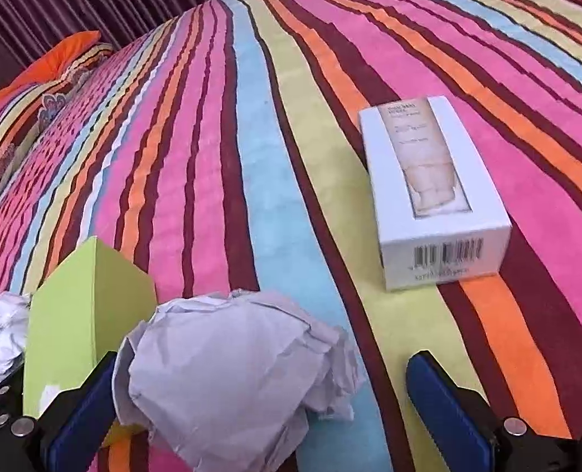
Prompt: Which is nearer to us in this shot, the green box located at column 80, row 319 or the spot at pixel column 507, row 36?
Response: The green box located at column 80, row 319 is closest.

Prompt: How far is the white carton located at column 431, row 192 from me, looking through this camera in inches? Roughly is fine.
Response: Maybe 4 inches.

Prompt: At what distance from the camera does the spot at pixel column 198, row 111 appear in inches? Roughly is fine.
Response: The camera is 12 inches from the spot at pixel column 198, row 111.

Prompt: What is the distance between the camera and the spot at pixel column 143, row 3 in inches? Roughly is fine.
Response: Approximately 74 inches.

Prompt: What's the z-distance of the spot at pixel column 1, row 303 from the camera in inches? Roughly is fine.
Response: 5 inches, roughly.

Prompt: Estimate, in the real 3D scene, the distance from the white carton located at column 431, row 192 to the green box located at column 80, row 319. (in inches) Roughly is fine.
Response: It's about 6 inches.

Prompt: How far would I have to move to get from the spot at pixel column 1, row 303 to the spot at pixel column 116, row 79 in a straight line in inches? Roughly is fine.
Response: Around 25 inches.

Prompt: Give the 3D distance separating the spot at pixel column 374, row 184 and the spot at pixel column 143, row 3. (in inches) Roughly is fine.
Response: Around 104 inches, point to point.

